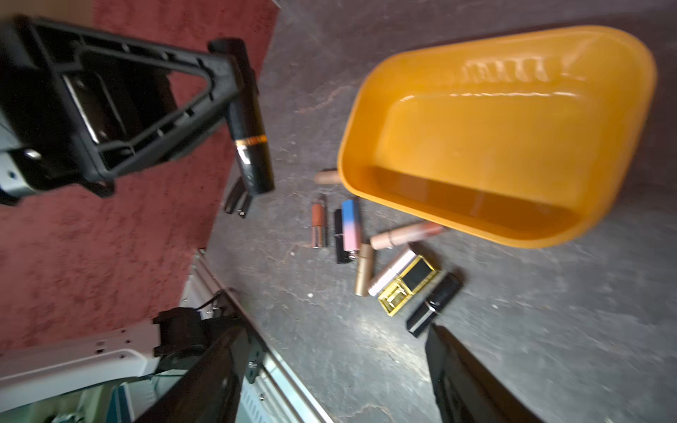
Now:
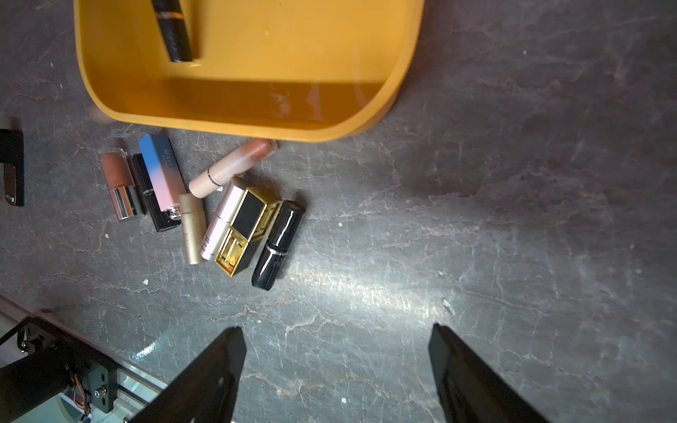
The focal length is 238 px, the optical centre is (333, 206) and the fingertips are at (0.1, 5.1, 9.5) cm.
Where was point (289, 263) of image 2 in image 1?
[437, 322]
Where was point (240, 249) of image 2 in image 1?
[402, 297]
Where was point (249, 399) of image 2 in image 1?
out of view
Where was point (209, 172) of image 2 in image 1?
[390, 234]
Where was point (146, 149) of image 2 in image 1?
[346, 208]
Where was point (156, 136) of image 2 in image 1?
[353, 200]
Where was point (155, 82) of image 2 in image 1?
[365, 168]
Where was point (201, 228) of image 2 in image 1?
[370, 271]
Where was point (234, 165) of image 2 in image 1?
[411, 235]
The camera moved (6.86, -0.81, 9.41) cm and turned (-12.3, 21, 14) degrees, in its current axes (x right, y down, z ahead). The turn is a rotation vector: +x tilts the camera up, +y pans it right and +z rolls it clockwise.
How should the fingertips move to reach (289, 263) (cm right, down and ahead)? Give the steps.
Match in image 1: (437, 322)
Lens distortion: small
Corrected for the turn = (437, 322) rotated by (12.3, -21, -14) degrees = (356, 243)
Parallax in x = 356 − 289 = 67 px
Pixels from centre = 356 − 333 = 23 px
Depth = (focal length × move right − pixels from centre × move ahead) / parallax = (238 × 6.86 − 23 × 9.41) / 67 = (1632.68 − 216.43) / 67 = 1416.25 / 67 = 21.1 cm
Right of the camera ≈ -3.9 cm
Down from the camera ≈ 4.7 cm
From the fingertips = (right, down, depth) − fingertips = (-3.9, 4.7, 21.1) − (0.1, 5.1, 9.5) = (-4.0, -0.4, 11.6) cm
Between the fingers? no
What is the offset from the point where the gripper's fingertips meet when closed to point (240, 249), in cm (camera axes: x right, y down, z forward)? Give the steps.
Match in image 1: (402, 297)
Lens distortion: small
Corrected for the turn = (402, 297) rotated by (12.3, -21, -14) degrees = (324, 232)
Parallax in x = 324 − 240 = 84 px
Pixels from centre = 324 − 333 = -9 px
Depth = (focal length × move right − pixels from centre × move ahead) / parallax = (238 × 6.86 − (-9) × 9.41) / 84 = (1632.68 − (-84.69)) / 84 = 1717.37 / 84 = 20.4 cm
Right of the camera ≈ -8.0 cm
Down from the camera ≈ 3.4 cm
From the fingertips = (right, down, depth) − fingertips = (-8.0, 3.4, 20.4) − (0.1, 5.1, 9.5) = (-8.1, -1.7, 10.9) cm
Between the fingers? no
